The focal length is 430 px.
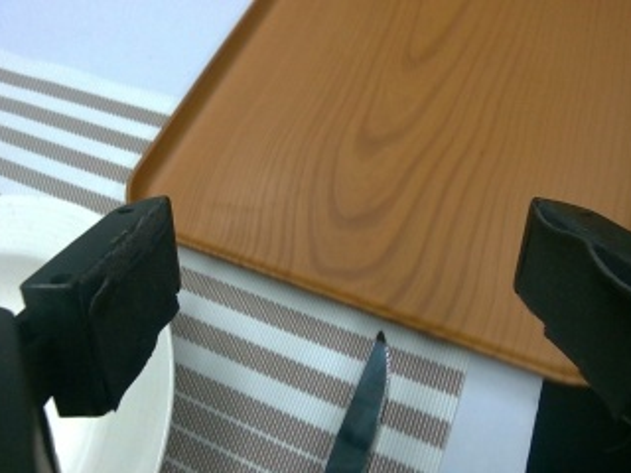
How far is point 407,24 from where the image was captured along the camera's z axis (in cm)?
29.9

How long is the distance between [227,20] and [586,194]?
27.3cm

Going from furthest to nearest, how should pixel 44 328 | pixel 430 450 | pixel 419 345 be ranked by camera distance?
pixel 419 345, pixel 430 450, pixel 44 328

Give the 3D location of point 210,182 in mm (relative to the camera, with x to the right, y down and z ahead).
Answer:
(-61, -32, 251)

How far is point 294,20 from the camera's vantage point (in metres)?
0.31

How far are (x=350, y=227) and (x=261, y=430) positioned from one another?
10.7 centimetres

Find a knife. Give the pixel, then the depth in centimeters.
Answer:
[363, 405], 18.3 centimeters

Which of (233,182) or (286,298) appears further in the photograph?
(233,182)

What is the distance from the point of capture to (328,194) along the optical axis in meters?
0.24

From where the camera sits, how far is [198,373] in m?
0.20

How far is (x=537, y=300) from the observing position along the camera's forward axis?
0.09 metres

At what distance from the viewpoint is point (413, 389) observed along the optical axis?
18.7cm

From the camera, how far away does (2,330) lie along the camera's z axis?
2.57 inches

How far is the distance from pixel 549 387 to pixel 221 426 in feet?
0.47

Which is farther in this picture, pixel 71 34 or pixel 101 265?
pixel 71 34

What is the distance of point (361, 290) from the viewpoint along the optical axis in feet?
0.69

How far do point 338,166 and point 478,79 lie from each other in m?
0.11

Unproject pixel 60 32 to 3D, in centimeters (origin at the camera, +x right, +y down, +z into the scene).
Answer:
(-20.3, -16.2, 33.8)
